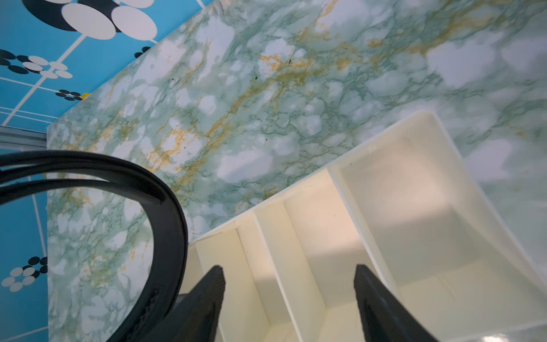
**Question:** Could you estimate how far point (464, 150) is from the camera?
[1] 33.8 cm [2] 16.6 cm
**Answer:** 2

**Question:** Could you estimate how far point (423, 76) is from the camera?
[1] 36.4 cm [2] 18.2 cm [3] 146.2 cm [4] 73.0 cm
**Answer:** 2

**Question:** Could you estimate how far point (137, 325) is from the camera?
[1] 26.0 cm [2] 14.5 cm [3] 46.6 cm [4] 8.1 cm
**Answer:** 2

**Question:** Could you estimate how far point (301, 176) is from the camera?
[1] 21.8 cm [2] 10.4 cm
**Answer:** 1

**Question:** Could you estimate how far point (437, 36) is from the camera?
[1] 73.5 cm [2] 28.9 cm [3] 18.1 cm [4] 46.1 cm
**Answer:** 3

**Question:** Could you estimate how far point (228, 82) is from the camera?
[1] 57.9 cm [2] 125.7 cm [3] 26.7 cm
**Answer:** 3

